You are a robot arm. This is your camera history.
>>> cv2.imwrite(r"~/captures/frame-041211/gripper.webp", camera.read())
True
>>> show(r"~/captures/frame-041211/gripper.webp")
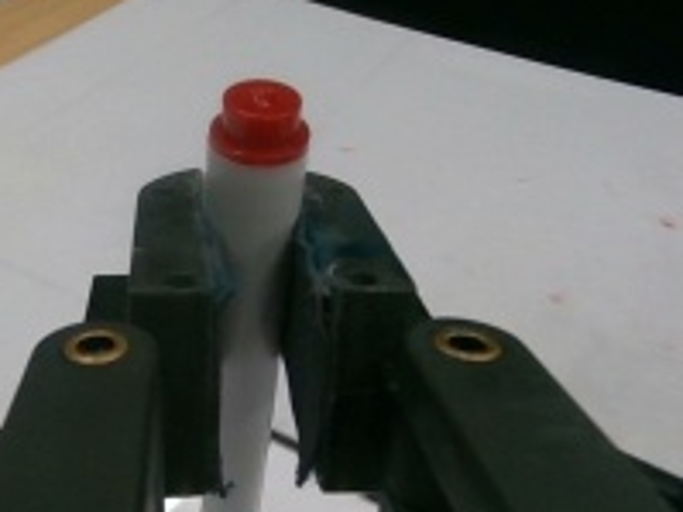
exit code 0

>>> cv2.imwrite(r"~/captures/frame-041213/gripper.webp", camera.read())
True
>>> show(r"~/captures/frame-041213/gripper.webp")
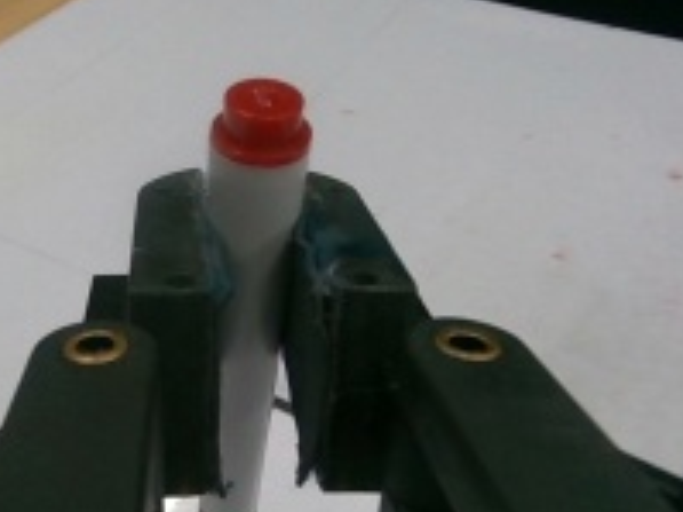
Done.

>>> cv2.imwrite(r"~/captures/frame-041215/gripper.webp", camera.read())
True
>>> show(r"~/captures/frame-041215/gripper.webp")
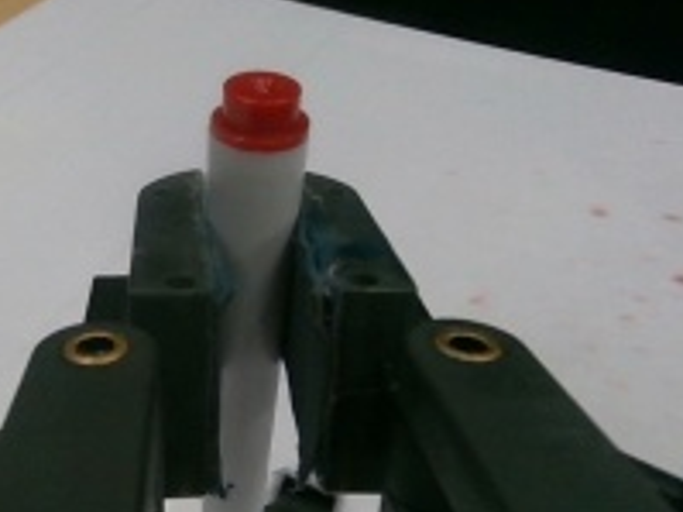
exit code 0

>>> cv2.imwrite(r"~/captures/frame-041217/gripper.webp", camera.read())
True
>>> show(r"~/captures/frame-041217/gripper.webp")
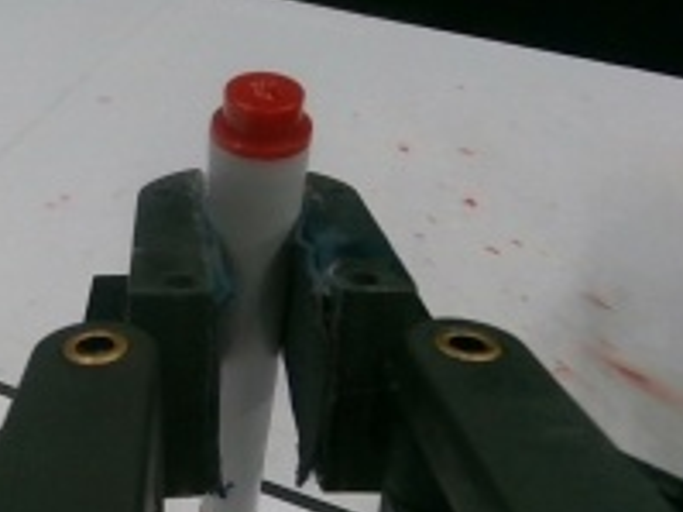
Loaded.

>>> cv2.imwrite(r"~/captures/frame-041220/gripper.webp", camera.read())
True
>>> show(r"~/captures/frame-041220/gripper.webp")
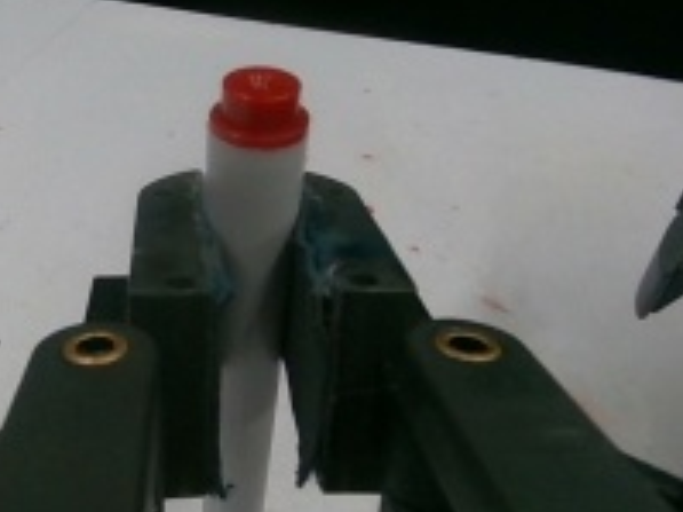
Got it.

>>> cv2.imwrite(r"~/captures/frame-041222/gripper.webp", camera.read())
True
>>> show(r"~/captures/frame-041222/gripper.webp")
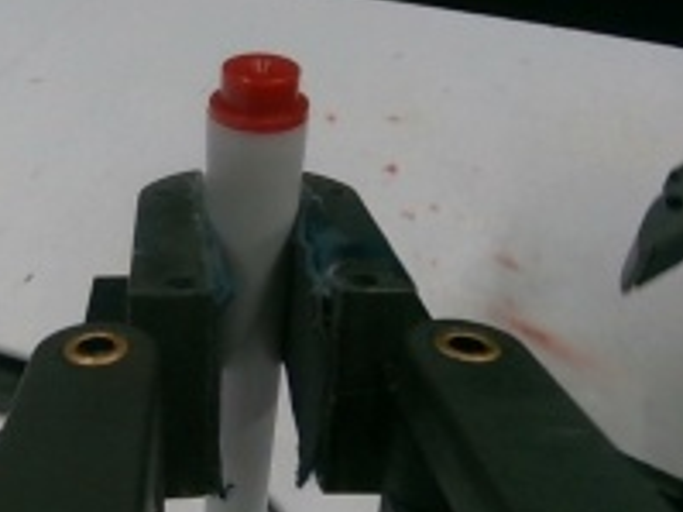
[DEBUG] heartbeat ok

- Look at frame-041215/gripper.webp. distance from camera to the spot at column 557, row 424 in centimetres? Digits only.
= 6.9
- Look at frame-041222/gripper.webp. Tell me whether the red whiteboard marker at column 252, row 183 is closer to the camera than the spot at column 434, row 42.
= yes
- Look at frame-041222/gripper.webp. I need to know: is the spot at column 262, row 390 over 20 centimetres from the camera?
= no
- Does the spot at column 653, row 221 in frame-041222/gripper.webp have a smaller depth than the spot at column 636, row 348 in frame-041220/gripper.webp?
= yes
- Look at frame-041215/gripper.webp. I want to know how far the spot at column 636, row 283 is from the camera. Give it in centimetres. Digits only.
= 26.8
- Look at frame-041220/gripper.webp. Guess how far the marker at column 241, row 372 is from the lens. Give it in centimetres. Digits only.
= 10.4
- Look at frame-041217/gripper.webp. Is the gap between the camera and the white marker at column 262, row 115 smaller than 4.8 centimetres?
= no
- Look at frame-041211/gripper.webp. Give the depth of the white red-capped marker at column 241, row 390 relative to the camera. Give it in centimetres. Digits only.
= 10.4
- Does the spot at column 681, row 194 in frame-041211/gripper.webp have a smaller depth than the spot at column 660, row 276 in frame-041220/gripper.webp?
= no
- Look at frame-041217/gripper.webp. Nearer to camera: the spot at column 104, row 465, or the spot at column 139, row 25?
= spot at column 104, row 465
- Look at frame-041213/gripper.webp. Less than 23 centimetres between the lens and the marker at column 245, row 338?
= yes
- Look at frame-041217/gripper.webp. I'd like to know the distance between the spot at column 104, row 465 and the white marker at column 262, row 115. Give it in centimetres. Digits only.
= 4.7
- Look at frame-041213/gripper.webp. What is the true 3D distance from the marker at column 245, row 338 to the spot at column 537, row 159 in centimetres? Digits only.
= 23.1
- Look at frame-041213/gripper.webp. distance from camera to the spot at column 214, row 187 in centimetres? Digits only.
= 9.4
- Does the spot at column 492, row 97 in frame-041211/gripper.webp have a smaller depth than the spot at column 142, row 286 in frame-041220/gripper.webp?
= no
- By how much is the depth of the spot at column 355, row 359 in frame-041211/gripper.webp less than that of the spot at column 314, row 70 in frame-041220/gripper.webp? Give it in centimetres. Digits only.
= 27.9
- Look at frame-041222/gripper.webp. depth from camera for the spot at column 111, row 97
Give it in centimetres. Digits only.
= 30.3
